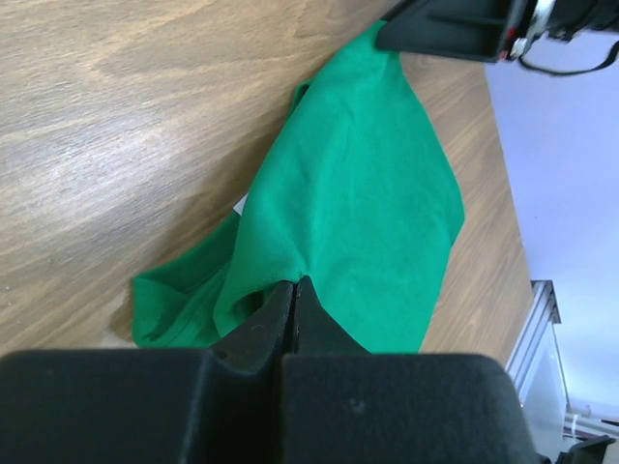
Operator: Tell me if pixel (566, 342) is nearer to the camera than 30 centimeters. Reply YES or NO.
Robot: NO.
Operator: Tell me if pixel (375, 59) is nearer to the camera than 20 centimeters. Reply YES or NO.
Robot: NO.
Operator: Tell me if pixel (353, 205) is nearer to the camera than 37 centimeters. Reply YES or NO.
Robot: YES.
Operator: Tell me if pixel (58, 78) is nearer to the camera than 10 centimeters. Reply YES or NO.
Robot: NO.
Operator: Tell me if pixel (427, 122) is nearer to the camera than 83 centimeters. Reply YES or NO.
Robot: YES.
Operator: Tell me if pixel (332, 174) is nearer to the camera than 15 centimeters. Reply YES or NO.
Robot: NO.
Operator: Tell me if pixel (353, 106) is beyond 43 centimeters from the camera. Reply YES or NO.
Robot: NO.
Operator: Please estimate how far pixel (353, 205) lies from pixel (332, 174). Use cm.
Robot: 4.4 centimeters.
